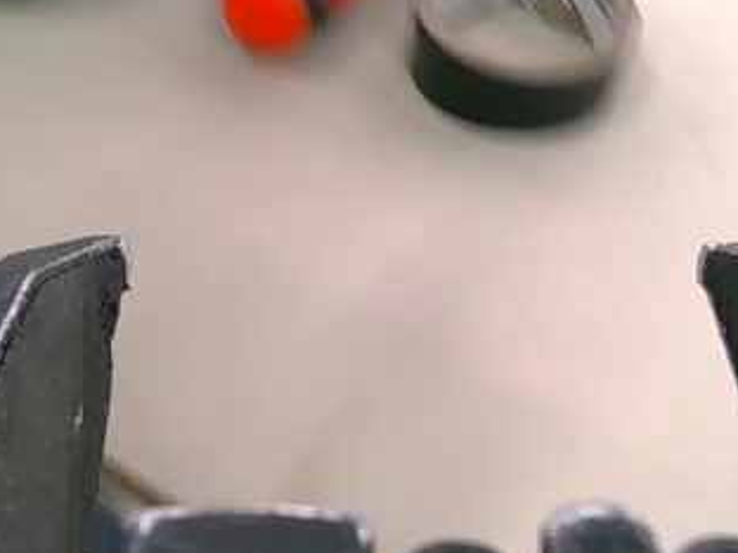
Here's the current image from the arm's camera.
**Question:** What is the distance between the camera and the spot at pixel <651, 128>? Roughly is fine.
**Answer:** The camera is separated from the spot at pixel <651, 128> by 22 centimeters.

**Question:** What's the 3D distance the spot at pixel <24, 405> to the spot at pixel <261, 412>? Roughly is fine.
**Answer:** The estimated distance from the spot at pixel <261, 412> to the spot at pixel <24, 405> is 9 centimeters.

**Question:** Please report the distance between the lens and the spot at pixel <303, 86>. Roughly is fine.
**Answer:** The estimated depth of the spot at pixel <303, 86> from the camera is 22 centimeters.

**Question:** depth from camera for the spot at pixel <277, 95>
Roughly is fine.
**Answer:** In this image, the depth of the spot at pixel <277, 95> is roughly 21 centimeters.

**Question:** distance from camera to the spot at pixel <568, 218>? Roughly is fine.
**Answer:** The spot at pixel <568, 218> lies at roughly 20 centimeters from the camera.

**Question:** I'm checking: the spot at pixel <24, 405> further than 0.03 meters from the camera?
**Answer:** yes

